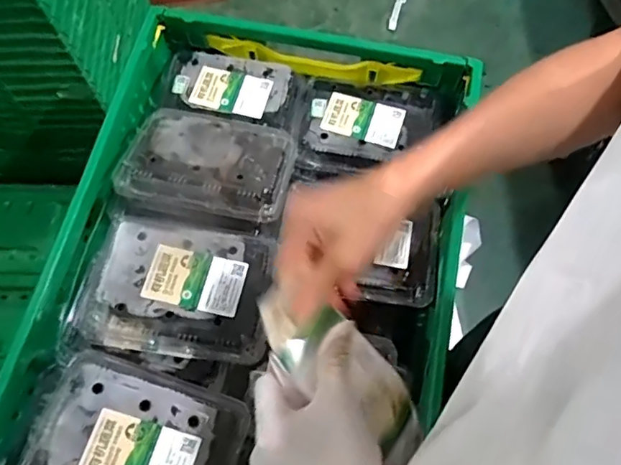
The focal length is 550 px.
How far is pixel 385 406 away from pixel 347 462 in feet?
0.189

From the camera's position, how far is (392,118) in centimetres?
63.0

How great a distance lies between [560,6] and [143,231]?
148.5 centimetres

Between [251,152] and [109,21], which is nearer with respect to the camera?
[251,152]

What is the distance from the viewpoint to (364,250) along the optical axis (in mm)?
367

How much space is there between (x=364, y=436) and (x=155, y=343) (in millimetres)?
263

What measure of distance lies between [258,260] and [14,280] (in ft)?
2.455

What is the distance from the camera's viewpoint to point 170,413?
1.524 feet

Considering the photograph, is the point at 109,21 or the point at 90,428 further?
the point at 109,21

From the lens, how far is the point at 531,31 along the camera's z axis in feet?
5.201

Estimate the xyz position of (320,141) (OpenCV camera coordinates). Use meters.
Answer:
(0.011, -0.102, 0.618)

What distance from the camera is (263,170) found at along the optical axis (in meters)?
0.574

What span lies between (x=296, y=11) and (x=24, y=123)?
3.194 feet

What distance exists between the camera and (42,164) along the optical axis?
108.4 centimetres

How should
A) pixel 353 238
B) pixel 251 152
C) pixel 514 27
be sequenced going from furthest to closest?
pixel 514 27 > pixel 251 152 > pixel 353 238

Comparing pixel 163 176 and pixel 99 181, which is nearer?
pixel 163 176

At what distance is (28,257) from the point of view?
1069 millimetres

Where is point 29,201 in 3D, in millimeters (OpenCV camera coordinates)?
(-560, -62, 1100)

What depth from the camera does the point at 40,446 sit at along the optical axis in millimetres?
469

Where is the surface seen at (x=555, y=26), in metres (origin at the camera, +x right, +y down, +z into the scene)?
(0.701, -0.590, 1.574)

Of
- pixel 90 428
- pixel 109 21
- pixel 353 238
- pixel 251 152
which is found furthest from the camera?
pixel 109 21

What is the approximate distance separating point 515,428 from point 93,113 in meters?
0.902

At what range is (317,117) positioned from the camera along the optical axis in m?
0.629
